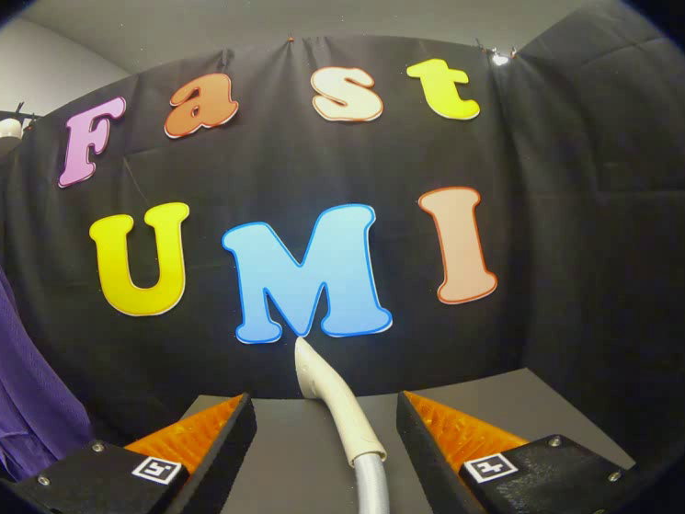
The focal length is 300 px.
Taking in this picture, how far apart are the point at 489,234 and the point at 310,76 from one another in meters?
0.620

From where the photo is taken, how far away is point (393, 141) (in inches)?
24.74

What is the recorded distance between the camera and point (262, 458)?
24.9cm

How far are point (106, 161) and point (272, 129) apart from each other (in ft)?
1.592

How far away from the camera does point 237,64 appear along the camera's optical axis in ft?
2.094

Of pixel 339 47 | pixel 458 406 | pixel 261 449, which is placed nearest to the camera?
pixel 261 449

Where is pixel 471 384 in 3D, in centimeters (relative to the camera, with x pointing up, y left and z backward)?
(-20.6, -18.8, -36.8)

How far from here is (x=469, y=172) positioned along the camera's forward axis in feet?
2.060

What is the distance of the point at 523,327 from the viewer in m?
0.612

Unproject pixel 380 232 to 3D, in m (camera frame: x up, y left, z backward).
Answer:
(0.059, -0.077, -0.613)

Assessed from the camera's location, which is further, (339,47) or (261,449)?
(339,47)

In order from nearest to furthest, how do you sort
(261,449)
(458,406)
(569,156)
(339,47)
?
(261,449) → (458,406) → (569,156) → (339,47)

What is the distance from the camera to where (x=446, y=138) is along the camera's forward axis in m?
0.633

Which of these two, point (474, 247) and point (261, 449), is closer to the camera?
point (261, 449)

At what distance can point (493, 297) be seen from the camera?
2.015 feet

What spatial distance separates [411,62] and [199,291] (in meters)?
0.865

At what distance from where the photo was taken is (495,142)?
0.635m

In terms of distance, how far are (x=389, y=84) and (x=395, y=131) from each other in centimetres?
17.5

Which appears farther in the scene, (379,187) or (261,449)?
(379,187)

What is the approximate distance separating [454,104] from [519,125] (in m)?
0.183

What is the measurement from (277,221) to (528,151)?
642mm

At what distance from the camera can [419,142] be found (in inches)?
24.80

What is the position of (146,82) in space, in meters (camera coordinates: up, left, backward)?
(0.628, 0.582, -0.619)
